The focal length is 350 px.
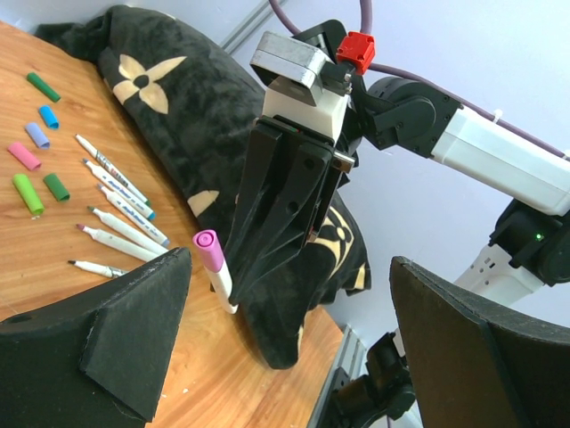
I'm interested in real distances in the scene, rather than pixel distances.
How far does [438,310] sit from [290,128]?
17.7 centimetres

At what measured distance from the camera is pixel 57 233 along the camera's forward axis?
13.17 inches

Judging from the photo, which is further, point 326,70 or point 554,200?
point 554,200

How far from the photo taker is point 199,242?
0.186 m

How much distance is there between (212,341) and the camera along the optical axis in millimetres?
414

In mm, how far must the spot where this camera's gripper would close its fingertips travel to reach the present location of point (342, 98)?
131

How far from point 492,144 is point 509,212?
0.453 ft

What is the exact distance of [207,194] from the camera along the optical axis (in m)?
0.540

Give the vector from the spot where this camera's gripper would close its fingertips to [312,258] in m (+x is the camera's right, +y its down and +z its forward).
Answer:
(0.031, 0.038, 0.331)

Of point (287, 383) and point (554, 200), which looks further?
point (287, 383)

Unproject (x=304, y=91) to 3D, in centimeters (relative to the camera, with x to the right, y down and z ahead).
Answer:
(0.9, -8.0, 22.1)

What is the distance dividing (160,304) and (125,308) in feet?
0.082

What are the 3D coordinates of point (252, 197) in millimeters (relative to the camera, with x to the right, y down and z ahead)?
(-27, -14, 249)

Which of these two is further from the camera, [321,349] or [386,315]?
[386,315]

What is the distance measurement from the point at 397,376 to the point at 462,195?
0.455m

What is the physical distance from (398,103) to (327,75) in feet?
0.382

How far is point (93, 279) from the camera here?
33.5 centimetres

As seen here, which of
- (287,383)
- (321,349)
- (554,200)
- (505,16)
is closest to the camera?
(554,200)

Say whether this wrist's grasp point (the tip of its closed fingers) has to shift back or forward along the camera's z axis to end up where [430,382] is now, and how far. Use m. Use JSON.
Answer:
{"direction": "back", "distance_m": 0.046}

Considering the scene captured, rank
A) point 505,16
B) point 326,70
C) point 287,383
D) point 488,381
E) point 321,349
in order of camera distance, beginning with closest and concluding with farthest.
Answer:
point 488,381 → point 326,70 → point 287,383 → point 321,349 → point 505,16

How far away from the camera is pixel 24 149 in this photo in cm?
35.6

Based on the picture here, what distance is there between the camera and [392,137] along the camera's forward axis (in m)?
0.311

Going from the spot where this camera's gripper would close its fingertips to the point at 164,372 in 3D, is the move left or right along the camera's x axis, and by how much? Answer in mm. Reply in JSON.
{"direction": "left", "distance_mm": 44}

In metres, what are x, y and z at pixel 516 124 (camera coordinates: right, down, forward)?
(0.473, -0.194, 0.721)

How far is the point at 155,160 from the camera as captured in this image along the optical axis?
59.4 cm

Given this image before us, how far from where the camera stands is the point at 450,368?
0.298 ft

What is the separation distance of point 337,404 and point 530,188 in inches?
15.55
